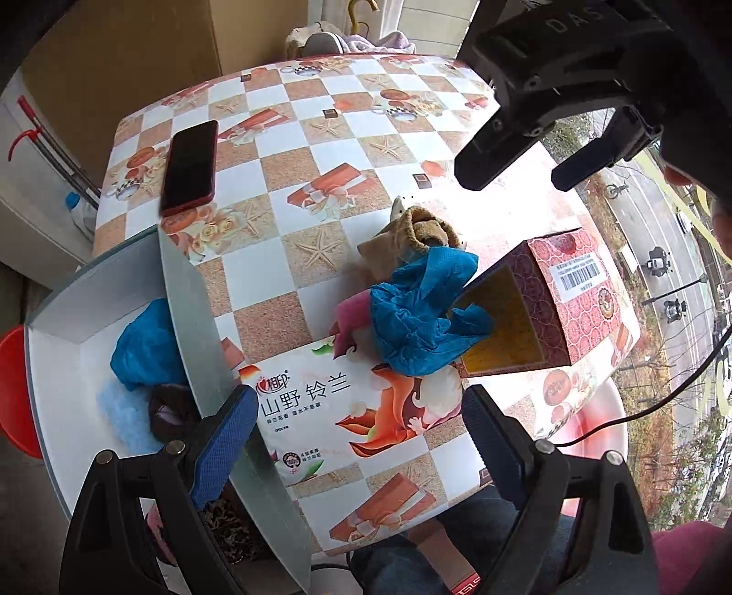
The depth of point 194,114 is 0.313 m.
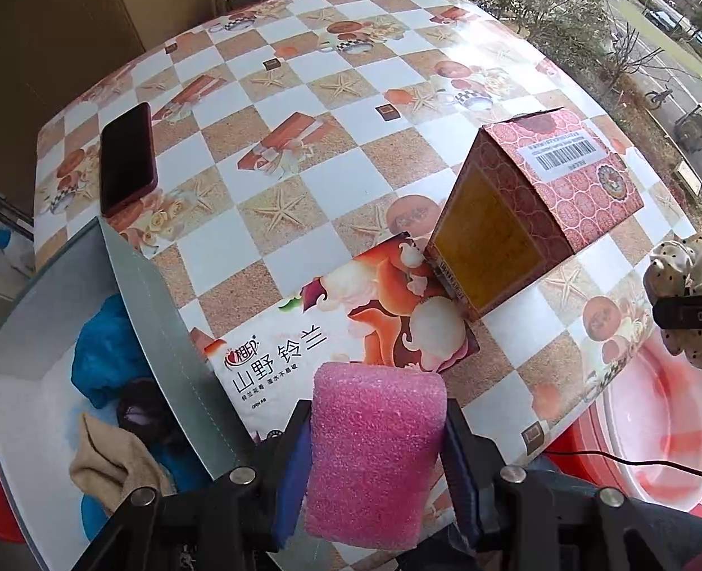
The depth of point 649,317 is 0.263 m.
